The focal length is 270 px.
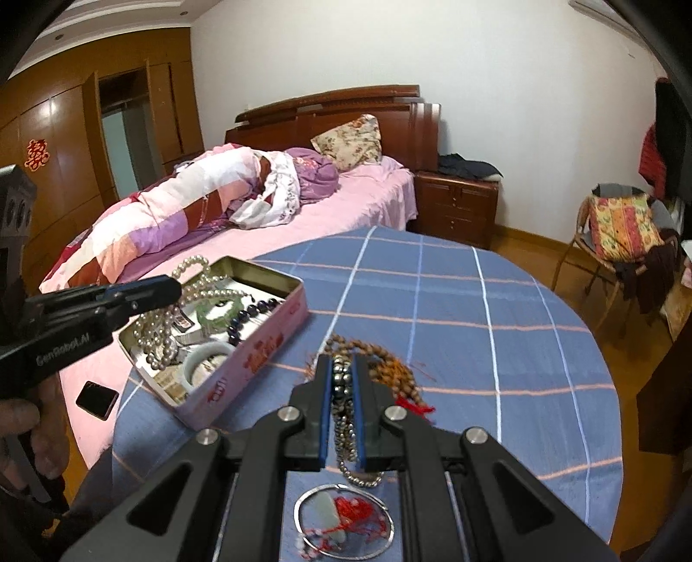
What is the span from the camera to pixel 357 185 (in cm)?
131.3

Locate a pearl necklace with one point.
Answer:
(190, 285)

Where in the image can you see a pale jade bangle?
[203,356]

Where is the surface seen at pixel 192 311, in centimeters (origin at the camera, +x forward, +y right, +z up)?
(32.0, -19.5, -2.1)

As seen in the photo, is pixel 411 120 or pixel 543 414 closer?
pixel 543 414

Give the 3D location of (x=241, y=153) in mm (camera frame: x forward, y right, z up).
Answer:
(933, -398, 589)

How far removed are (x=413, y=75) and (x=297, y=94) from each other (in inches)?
39.31

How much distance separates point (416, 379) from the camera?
23.3 centimetres

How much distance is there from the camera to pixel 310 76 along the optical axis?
1.617m

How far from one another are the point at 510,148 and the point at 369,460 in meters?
2.012

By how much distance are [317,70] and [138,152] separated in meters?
2.325

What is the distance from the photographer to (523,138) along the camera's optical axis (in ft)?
3.992

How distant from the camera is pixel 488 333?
260mm

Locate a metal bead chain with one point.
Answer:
(346, 432)

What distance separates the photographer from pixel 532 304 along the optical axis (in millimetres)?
278

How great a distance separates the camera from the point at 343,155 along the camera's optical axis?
1.471m

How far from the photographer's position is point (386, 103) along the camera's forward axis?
4.698 ft

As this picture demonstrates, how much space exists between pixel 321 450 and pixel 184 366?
0.234 meters

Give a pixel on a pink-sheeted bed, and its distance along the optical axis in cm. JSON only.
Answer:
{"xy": [302, 224], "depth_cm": 94.4}

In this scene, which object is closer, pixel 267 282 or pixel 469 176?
pixel 267 282
